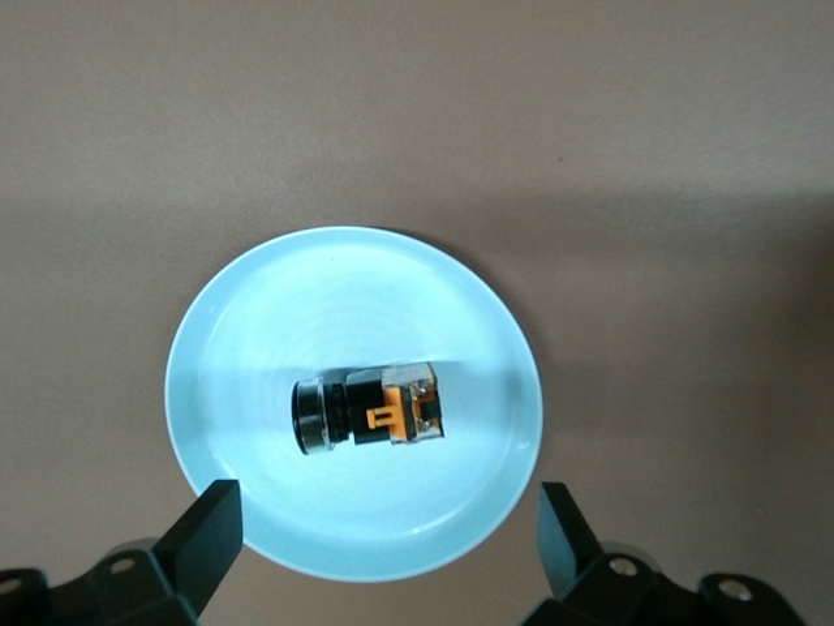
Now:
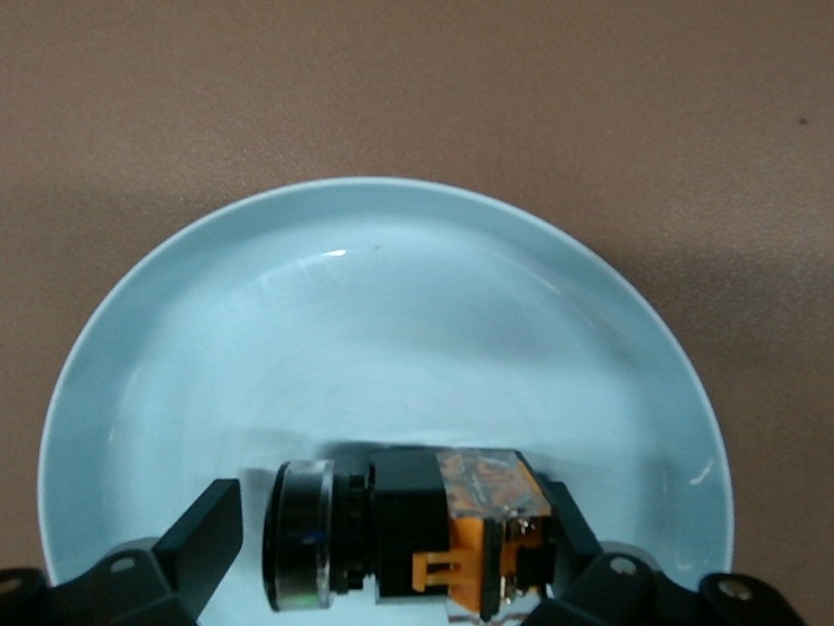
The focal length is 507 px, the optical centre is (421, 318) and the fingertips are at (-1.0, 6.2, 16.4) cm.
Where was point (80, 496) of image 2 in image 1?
[186, 412]
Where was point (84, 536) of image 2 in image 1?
[190, 434]
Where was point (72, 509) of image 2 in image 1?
[182, 419]
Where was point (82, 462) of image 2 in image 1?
[186, 395]
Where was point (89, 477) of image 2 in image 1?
[190, 403]
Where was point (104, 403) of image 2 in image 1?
[193, 365]
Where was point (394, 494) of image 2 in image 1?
[355, 385]
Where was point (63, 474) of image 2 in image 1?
[176, 401]
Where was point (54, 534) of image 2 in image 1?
[175, 432]
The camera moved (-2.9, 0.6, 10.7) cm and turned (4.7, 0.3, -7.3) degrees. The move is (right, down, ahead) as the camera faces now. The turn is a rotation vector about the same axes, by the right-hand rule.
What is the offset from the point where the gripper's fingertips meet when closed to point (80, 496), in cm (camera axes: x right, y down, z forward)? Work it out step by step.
In image 1: (186, 412)
Lens distortion: small
Corrected for the turn = (186, 412) rotated by (-4.7, -0.3, 7.3) degrees = (166, 424)
Disparity in x = 166 - 80 = 86 px
Pixels from centre = 166 - 421 = -255 px
Depth = (focal length * move right - pixels from centre * move ahead) / disparity = (507 * (-2.9) - (-255) * 10.7) / 86 = (-1470.3 - (-2728.5)) / 86 = 1258.2 / 86 = 14.6 cm
Right of the camera = (x - centre x) * depth / focal length = (80 - 421) * 14.6 / 507 = -9.8 cm
Down from the camera = (y - centre y) * depth / focal length = (496 - 318) * 14.6 / 507 = 5.1 cm
Offset = (right, down, depth) - fingertips = (-9.8, 5.1, 14.6) - (-1.0, 6.2, 16.4) = (-8.8, -1.1, -1.8) cm
If I closed now, would that point be between the fingertips? no
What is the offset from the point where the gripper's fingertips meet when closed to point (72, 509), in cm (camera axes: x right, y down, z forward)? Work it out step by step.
In image 1: (182, 419)
Lens distortion: small
Corrected for the turn = (182, 419) rotated by (-4.7, -0.3, 7.3) degrees = (161, 431)
Disparity in x = 161 - 72 = 89 px
Pixels from centre = 161 - 421 = -260 px
Depth = (focal length * move right - pixels from centre * move ahead) / disparity = (507 * (-2.9) - (-260) * 10.7) / 89 = (-1470.3 - (-2782)) / 89 = 1311.7 / 89 = 14.7 cm
Right of the camera = (x - centre x) * depth / focal length = (72 - 421) * 14.7 / 507 = -10.1 cm
Down from the camera = (y - centre y) * depth / focal length = (509 - 318) * 14.7 / 507 = 5.5 cm
Offset = (right, down, depth) - fingertips = (-10.1, 5.5, 14.7) - (-1.0, 6.2, 16.4) = (-9.1, -0.7, -1.7) cm
If I closed now, would that point be between the fingertips? no
